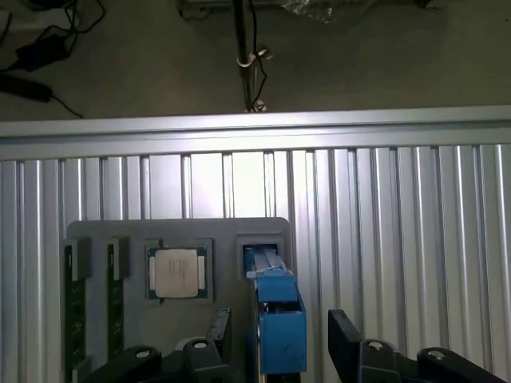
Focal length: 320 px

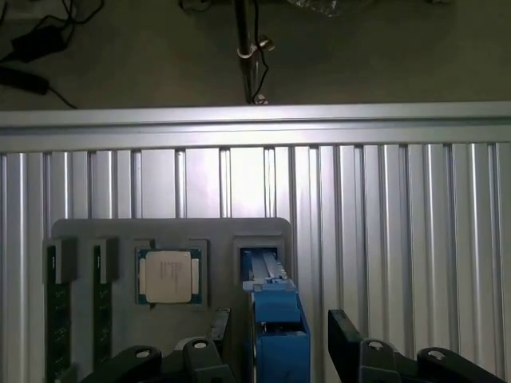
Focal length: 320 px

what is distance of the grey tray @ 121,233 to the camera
26.6 cm

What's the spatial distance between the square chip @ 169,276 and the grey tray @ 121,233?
5.8 cm

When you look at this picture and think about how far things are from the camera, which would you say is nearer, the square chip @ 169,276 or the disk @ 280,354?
the disk

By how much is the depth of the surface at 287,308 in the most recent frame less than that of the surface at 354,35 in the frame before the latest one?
103.3 cm

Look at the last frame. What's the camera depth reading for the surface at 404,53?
111.9 cm

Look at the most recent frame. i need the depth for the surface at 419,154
27.9 cm

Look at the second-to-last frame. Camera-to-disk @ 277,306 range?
13.7 cm

